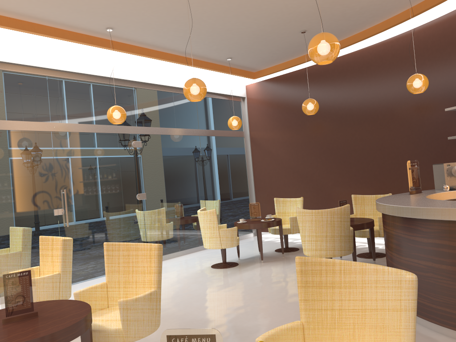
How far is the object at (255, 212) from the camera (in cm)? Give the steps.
Endpoints: (254, 202), (255, 219)
Real span ≈ 30.3 cm
Span in pixels = √((255 - 254)² + (219 - 202)²) = 17 px
Focal length ≈ 390 px
Distance = focal length · real span / span in pixels = 390 · 30.3 / 17 = 695.1 cm
